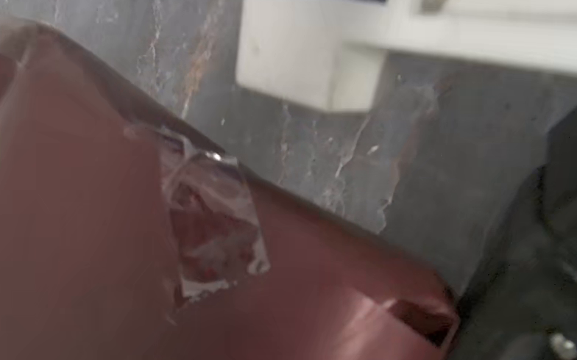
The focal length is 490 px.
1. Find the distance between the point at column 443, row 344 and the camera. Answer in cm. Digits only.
9.5
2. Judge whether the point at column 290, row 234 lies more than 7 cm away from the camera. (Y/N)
Y
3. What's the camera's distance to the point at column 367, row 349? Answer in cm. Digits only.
9.0
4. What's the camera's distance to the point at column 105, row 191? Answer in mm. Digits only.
117
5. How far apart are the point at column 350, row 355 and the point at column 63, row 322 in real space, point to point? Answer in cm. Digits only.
7.0
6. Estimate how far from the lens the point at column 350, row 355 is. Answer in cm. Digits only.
9.0
